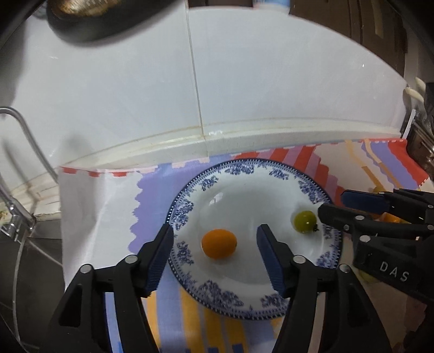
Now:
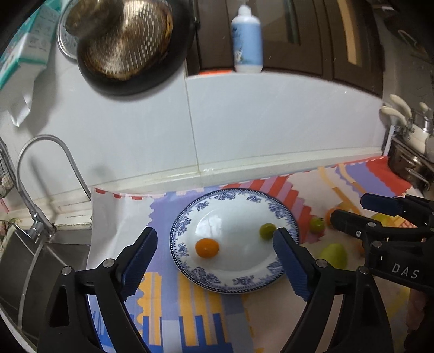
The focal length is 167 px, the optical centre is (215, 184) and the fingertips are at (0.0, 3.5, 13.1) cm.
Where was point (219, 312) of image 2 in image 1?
[241, 341]
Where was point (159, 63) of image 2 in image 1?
out of view
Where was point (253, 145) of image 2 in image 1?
[275, 102]
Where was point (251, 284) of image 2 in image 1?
[285, 304]
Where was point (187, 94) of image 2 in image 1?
[188, 30]
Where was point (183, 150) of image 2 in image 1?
[181, 105]
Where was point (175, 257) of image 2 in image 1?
[173, 265]
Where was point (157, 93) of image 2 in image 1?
[148, 28]
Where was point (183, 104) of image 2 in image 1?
[183, 41]
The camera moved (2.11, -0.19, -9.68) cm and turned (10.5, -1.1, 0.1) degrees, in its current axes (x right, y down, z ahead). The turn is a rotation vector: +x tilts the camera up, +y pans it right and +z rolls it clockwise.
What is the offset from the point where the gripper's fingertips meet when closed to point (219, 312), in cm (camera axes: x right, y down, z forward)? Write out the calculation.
Match in image 1: (241, 341)
Lens distortion: too large to triangulate
Depth by eye ~ 17.0 cm
Right of the camera ~ 0.5 cm
Down from the camera ~ 16.5 cm
Offset = (right, down, depth) - fingertips = (0.5, 16.5, 17.0) - (0.0, 3.5, 13.1) = (0.5, 13.0, 3.9) cm
Would closing now pinch that exact spot? no
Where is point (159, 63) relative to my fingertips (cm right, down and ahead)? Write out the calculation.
Match in image 1: out of view, so can't triangulate
Depth by eye ~ 20.3 cm
Right of the camera ~ -8.8 cm
Down from the camera ~ -19.1 cm
Offset = (right, down, depth) - fingertips = (-8.8, -19.1, 20.3) - (0.0, 3.5, 13.1) = (-8.8, -22.6, 7.2) cm
Would closing now pinch that exact spot? no
